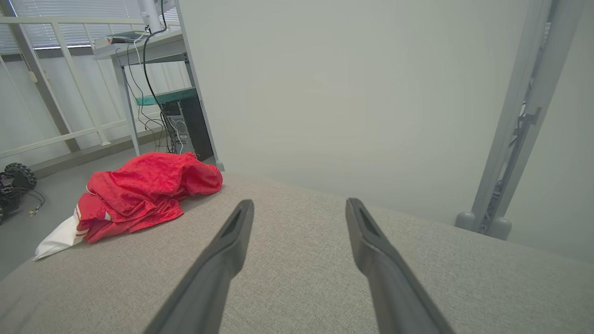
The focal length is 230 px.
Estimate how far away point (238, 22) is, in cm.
69.9
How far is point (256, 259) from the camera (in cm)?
30.4
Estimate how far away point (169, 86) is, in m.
2.27
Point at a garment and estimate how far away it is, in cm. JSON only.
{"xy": [144, 195], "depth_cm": 39.4}
